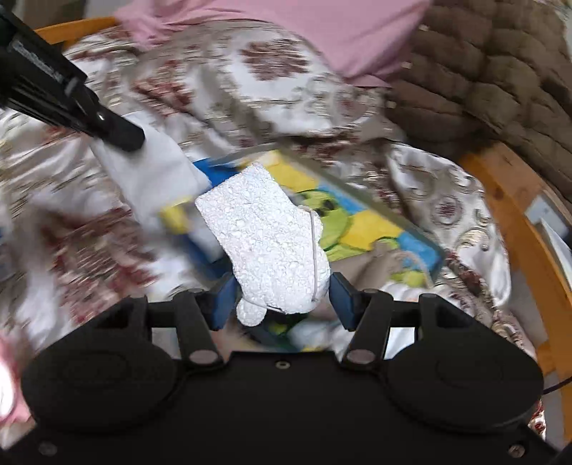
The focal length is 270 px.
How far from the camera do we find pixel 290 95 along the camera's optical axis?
561 millimetres

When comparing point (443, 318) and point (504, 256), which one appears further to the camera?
point (504, 256)

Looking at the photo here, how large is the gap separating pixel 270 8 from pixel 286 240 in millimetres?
958

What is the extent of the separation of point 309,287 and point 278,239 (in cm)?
3.0

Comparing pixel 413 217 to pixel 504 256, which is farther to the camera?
pixel 413 217

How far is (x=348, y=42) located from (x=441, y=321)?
0.989m

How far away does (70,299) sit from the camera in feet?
0.656

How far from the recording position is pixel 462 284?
33.1 cm

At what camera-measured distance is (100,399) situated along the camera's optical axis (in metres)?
0.035

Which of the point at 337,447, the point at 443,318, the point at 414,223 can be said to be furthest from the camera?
the point at 414,223

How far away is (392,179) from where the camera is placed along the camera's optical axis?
1.882 ft

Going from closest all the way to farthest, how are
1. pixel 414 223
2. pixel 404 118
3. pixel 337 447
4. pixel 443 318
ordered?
pixel 337 447, pixel 443 318, pixel 414 223, pixel 404 118

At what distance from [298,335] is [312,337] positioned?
0.013 m

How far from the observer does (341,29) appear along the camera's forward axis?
29.16 inches

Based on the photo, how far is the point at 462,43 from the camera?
44.7 centimetres

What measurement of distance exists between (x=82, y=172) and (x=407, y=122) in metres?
0.740

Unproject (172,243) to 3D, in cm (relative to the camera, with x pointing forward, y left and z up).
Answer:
(26.6, 12.1, -1.8)

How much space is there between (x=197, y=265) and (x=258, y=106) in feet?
1.287

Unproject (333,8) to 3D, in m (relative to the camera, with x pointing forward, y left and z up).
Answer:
(0.696, -0.168, 0.774)

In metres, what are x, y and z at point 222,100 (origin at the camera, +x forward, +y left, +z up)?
(0.489, 0.128, 0.257)

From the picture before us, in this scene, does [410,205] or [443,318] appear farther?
[410,205]

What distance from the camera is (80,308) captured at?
0.659 feet

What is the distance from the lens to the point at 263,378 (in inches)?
2.01
